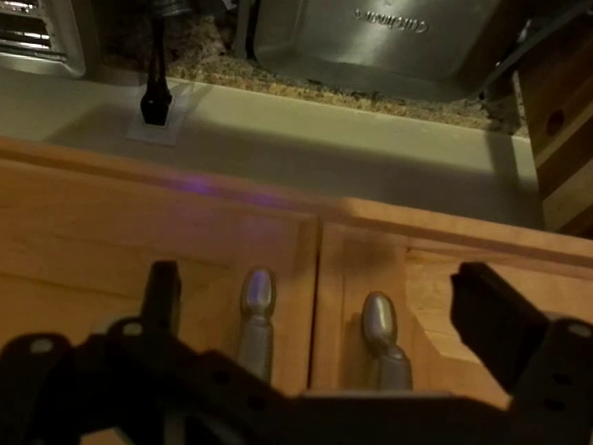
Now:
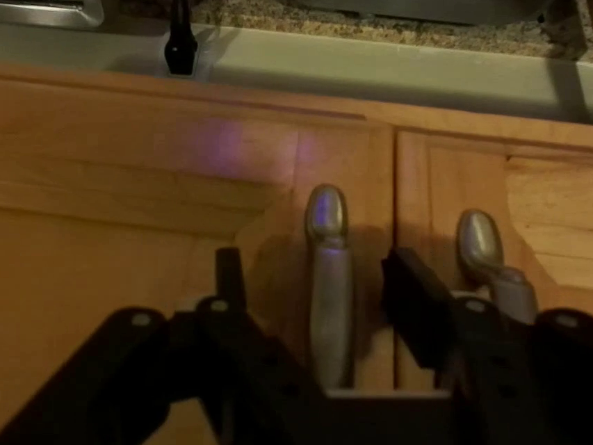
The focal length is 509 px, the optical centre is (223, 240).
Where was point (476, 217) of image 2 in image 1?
[379, 299]
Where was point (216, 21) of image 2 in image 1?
[190, 77]
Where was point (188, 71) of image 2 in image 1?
[162, 122]
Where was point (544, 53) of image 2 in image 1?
[484, 126]
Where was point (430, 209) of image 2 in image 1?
[343, 290]
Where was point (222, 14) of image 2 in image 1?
[197, 72]
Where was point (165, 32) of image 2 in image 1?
[142, 84]
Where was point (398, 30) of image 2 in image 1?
[356, 98]
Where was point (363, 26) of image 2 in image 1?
[324, 92]
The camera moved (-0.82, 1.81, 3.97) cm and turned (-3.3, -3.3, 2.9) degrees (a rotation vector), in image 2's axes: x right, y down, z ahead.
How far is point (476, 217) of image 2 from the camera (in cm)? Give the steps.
Same point in image 1: (379, 299)
Lens distortion: small
With the camera's turn undone = (379, 299) rotated by (3.3, 3.3, -2.9) degrees = (413, 262)
Shift in x = 413 − 476 = -63 px
Pixels from centre = 413 − 223 = 190 px
Depth = (focal length × move right − pixels from centre × move ahead) ÷ shift = (509 × (-0.82) − 190 × 3.97) ÷ (-63) = (-417.38 − 754.3) ÷ (-63) = -1171.68 ÷ (-63) = 18.6 cm
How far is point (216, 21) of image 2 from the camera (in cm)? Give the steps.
Same point in image 1: (190, 77)
Lens distortion: small
With the camera's turn undone = (190, 77) rotated by (3.3, 3.3, -2.9) degrees = (210, 46)
Shift in y = 46 − 21 = 25 px
Pixels from centre = 46 − 240 = -194 px
Depth = (focal length × move down − pixels from centre × move ahead) ÷ shift = (509 × 1.81 − (-194) × 3.97) ÷ 25 = (921.29 − (-770.18)) ÷ 25 = 1691.47 ÷ 25 = 67.7 cm
